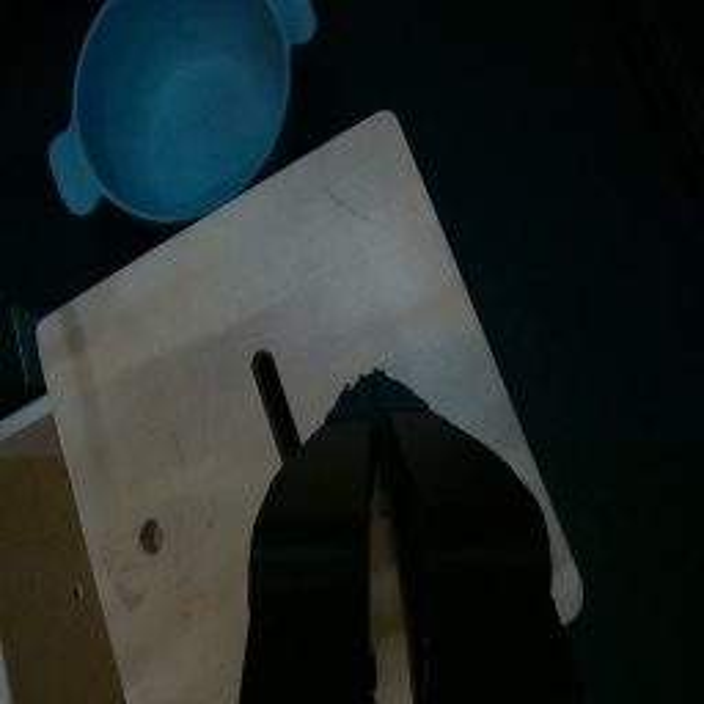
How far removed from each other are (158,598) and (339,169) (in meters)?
0.124

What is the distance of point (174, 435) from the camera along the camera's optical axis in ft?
0.476

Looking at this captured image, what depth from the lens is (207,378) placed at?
147 millimetres

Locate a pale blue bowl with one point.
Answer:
[180,100]

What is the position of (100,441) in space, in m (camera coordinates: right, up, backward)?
(-0.086, -0.023, -0.146)

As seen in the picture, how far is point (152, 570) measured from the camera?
0.139 metres

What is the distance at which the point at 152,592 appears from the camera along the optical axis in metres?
0.138

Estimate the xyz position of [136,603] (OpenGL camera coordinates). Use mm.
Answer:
(-70, -62, -138)

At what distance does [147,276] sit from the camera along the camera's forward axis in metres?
0.153

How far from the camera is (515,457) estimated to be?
14.1cm

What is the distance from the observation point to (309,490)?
0.273 ft

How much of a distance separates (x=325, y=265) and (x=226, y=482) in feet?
0.210

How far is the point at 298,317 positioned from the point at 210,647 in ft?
0.276

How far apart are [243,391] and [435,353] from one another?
0.215 feet

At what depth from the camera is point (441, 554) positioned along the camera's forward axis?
72 mm
